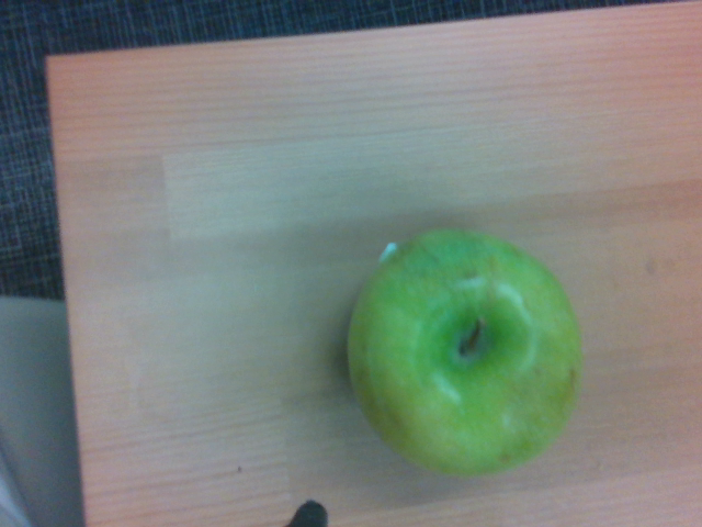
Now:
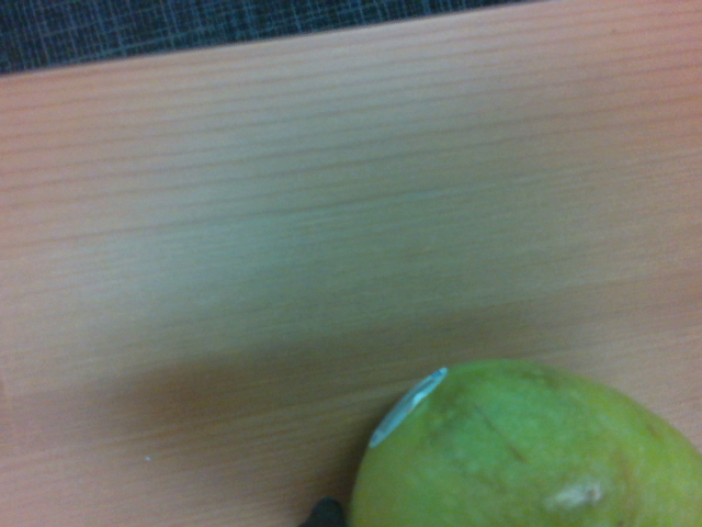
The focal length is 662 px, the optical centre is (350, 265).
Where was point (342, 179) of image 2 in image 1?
[386, 112]
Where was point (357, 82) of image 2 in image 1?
[396, 61]
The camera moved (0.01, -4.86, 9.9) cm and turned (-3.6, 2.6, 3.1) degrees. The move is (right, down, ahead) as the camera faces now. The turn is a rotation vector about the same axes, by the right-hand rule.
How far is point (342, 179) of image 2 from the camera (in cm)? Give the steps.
Match in image 1: (386, 112)
Lens distortion: small
Without the rotation = (386, 112) rotated by (3.6, -2.6, -3.1) degrees = (347, 67)
Disparity in y = 67 - 179 = -112 px
Pixels from centre = 67 - 265 = -198 px
Depth = (focal length * move down - pixels from centre * move ahead) / disparity = (662 * (-4.86) - (-198) * 9.9) / (-112) = (-3217.32 - (-1960.2)) / (-112) = -1257.12 / (-112) = 11.2 cm
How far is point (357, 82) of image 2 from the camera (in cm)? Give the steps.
Match in image 1: (396, 61)
Lens distortion: small
Without the rotation = (396, 61) rotated by (3.6, -2.6, -3.1) degrees = (354, 13)
Disparity in y = 13 - 82 = -69 px
Pixels from centre = 13 - 265 = -252 px
Depth = (focal length * move down - pixels from centre * move ahead) / disparity = (662 * (-4.86) - (-252) * 9.9) / (-69) = (-3217.32 - (-2494.8)) / (-69) = -722.52 / (-69) = 10.5 cm
